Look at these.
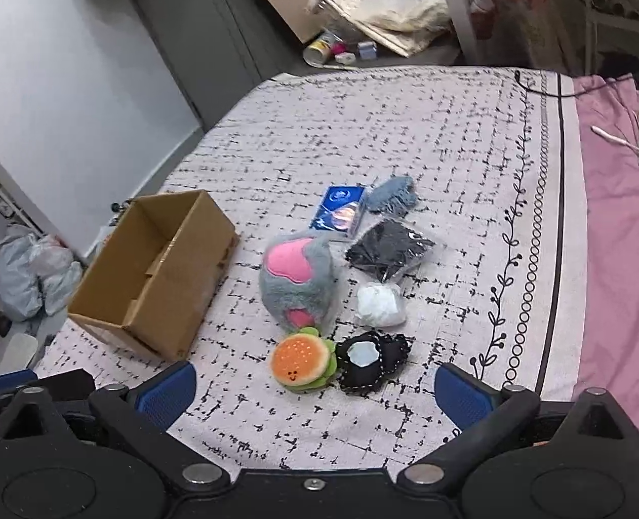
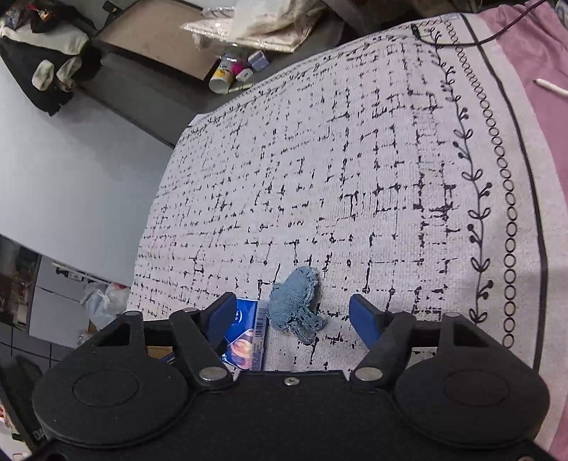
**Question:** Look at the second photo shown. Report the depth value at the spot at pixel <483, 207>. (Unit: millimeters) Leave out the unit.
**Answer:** 155

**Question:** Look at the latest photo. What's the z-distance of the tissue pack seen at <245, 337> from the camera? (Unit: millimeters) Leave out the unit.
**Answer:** 229

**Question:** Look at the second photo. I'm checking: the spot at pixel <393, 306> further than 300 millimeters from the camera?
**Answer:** no

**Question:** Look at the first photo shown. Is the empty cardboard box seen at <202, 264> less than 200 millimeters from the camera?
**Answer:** no

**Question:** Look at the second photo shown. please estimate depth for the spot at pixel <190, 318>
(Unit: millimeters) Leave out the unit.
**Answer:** 88

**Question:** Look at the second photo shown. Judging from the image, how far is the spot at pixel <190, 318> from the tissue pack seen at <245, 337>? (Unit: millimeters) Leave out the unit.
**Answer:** 155

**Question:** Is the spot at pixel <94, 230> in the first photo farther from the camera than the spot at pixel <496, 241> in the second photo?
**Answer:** yes

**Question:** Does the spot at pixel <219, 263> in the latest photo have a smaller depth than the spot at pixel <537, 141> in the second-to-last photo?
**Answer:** yes

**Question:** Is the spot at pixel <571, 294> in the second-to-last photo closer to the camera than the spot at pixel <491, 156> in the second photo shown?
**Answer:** no

